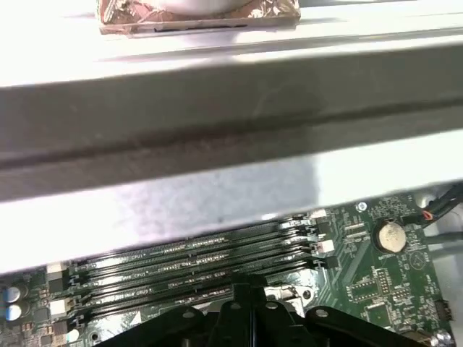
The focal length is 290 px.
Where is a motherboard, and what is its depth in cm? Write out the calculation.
Pixel: (351, 258)
Edges: (26, 271), (434, 269)
Apparent span = √((434 − 26)² + (271 − 269)²) = 408 px
Actual span ≈ 26.1 cm
Distance = focal length × actual span ÷ apparent span = 290 × 26.1 ÷ 408 = 18.6 cm
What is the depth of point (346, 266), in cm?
18.9
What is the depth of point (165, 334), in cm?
9.2
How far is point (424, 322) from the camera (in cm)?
19.1
